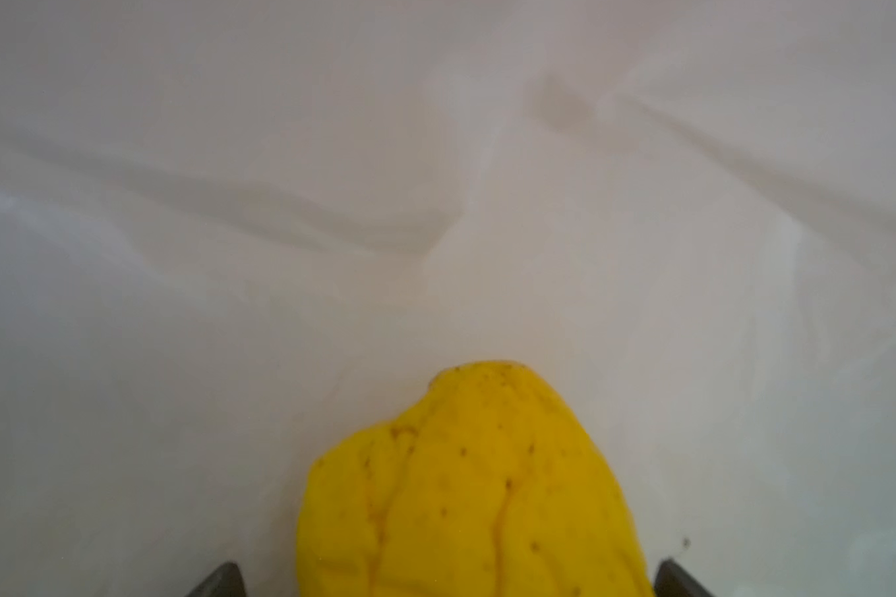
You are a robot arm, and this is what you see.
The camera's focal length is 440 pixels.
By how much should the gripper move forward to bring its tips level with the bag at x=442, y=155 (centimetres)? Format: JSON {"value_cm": 11.4}
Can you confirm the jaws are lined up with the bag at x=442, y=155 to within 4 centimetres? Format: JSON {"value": false}
